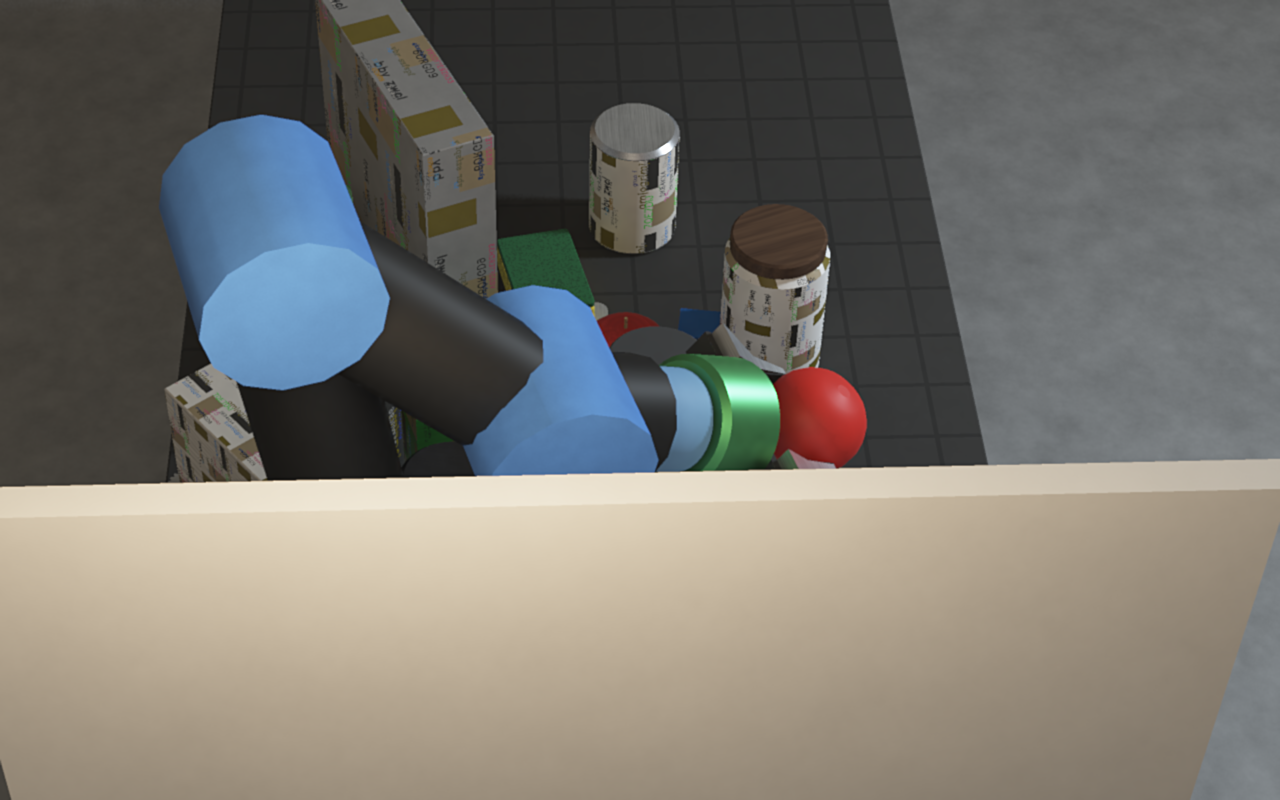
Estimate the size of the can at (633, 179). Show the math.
Physical size ≈ 12.6 cm
Endpoints: (632, 253), (635, 103)
Size in the image = √((635 − 632)² + (253 − 103)²) = 150 px
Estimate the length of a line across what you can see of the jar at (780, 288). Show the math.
Physical size ≈ 7.9 cm
Endpoints: (723, 282), (825, 293)
Size in the image = √((825 − 723)² + (293 − 282)²) = 103 px
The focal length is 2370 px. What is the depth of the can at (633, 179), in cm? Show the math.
Distance from the camera = focal length × physical size ÷ size in the image = 2370 × 12.6 ÷ 150 = 199.1 cm
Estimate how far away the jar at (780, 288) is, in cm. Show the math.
Distance from the camera = focal length × physical size ÷ size in the image = 2370 × 7.9 ÷ 103 = 181.8 cm
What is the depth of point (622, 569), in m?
1.181
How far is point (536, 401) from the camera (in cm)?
129.3
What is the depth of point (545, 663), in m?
1.231
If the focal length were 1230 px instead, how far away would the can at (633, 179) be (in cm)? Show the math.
Distance from the camera = focal length × physical size ÷ size in the image = 1230 × 12.6 ÷ 150 = 103.3 cm
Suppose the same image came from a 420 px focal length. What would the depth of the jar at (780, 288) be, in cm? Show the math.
Distance from the camera = focal length × physical size ÷ size in the image = 420 × 7.9 ÷ 103 = 32.2 cm
